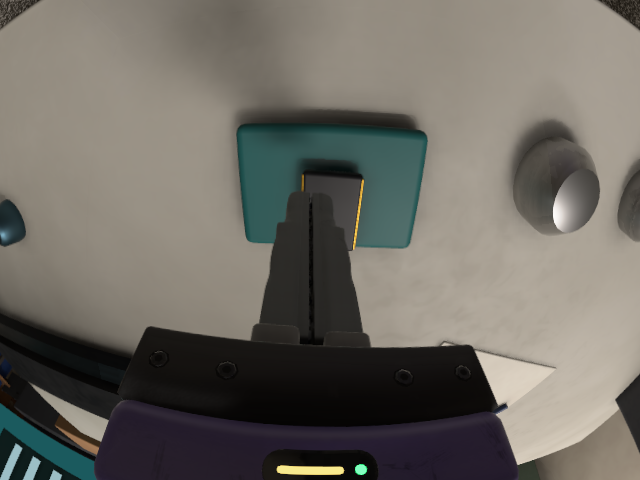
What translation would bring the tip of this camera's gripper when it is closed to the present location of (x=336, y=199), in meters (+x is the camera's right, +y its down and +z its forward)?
(0.017, -0.009, 0.039)

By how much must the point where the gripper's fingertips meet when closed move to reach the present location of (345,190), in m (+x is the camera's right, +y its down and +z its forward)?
(0.023, -0.015, 0.035)

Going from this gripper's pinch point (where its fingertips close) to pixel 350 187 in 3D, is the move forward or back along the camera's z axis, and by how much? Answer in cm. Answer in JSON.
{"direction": "forward", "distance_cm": 3.4}

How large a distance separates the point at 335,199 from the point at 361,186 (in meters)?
0.020

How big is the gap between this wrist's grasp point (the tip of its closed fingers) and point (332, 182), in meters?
0.041

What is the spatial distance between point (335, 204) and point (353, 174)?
2.5 cm

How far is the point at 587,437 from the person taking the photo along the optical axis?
1.734 metres

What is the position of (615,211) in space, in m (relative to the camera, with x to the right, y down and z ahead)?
(0.352, -0.034, 0.229)

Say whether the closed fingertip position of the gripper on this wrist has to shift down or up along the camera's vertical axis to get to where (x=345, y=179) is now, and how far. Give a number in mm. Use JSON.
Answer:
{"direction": "up", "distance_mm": 22}

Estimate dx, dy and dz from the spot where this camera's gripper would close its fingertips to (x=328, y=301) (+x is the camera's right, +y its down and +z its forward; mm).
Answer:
(9, 38, -77)

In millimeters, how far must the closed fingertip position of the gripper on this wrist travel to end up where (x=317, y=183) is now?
39

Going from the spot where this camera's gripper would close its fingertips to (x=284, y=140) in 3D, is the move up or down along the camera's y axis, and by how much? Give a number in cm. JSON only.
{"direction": "up", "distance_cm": 5.0}

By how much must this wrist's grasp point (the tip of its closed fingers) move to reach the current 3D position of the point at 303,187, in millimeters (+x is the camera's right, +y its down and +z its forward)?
(-5, -17, 36)

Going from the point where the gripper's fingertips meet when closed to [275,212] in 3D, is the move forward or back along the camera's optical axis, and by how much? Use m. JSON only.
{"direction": "forward", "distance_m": 0.061}

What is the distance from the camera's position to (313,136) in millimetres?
197

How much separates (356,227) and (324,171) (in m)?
0.048

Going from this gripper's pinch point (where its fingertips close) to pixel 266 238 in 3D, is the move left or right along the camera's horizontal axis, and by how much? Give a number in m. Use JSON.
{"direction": "left", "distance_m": 0.038}

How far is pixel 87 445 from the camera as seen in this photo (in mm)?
1193

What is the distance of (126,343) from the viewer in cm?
37.3

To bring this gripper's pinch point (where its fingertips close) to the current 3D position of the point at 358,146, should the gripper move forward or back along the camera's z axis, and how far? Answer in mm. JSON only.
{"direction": "forward", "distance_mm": 32}
